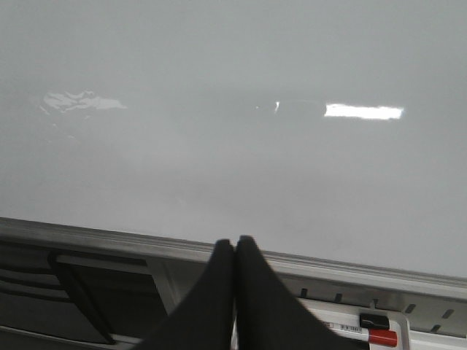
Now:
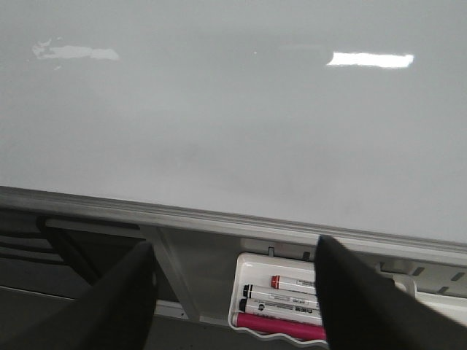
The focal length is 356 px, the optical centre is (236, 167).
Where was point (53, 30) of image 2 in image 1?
[86, 85]
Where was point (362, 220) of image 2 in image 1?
[353, 254]
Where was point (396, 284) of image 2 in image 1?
[390, 321]
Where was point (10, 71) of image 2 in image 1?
[44, 119]
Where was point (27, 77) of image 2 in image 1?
[59, 124]
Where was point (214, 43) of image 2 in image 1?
[222, 98]
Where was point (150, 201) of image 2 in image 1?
[161, 235]
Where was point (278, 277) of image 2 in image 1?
hidden
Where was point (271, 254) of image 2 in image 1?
hidden
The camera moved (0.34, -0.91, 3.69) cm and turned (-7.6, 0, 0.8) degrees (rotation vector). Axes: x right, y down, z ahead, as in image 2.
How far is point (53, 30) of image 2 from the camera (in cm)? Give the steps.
In image 1: (86, 85)
Lens distortion: small
Corrected for the turn = (86, 85) rotated by (7.6, 0, -0.8) degrees = (78, 36)
Parallax in x = 78 - 53 = 25 px
Pixels from centre = 78 - 236 = -158 px
Depth = (focal length × move right - pixels from centre × move ahead) / parallax = (356 × 0.34 - (-158) × 3.69) / 25 = (121.04 - (-583.02)) / 25 = 704.06 / 25 = 28.2 cm
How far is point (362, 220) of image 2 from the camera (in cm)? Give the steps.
In image 1: (353, 254)
Lens distortion: small
Corrected for the turn = (353, 254) rotated by (7.6, 0, -0.8) degrees = (351, 204)
Parallax in y = 204 - 220 = -16 px
Pixels from centre = 204 - 167 = 37 px
Depth = (focal length × move down - pixels from centre × move ahead) / parallax = (356 × (-0.91) - 37 × 3.69) / (-16) = (-323.96 - 136.53) / (-16) = -460.49 / (-16) = 28.8 cm
